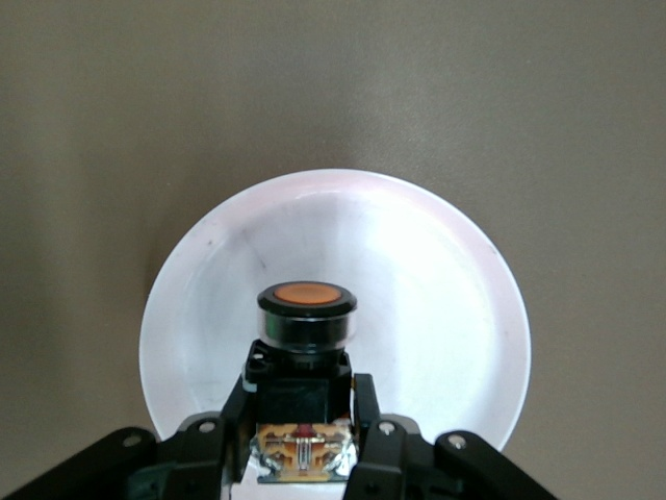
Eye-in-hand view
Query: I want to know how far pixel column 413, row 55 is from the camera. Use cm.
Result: Looks like 18.5 cm.
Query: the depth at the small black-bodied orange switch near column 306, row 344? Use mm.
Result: Looks like 132 mm.
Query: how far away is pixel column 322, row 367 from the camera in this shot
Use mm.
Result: Somewhere near 138 mm.
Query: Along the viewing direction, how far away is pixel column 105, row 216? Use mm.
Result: 194 mm.
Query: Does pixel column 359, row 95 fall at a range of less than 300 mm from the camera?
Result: Yes
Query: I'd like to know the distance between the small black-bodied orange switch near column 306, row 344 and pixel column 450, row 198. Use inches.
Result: Straight line: 4.2 in.
